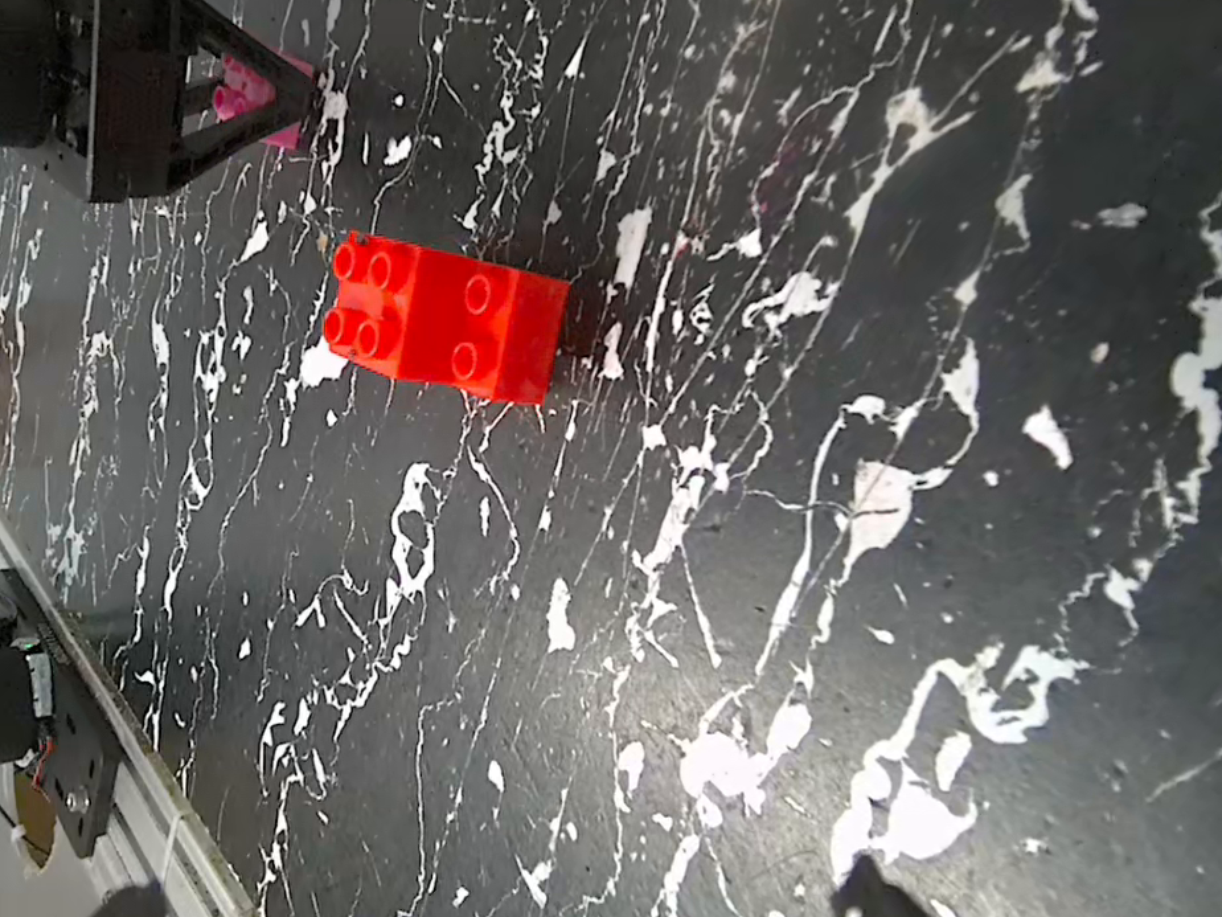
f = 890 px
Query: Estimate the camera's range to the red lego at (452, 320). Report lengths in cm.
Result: 22.9 cm.
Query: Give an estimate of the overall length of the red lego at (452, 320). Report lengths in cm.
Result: 6.0 cm.
